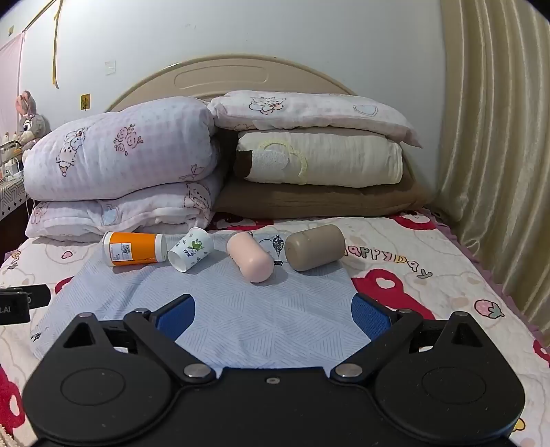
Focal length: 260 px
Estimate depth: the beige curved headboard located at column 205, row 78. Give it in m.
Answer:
0.900m
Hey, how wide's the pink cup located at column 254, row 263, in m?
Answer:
0.055m
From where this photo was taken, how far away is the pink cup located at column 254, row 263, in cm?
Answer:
45.5cm
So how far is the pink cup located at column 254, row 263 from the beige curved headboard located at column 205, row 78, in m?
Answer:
0.891m
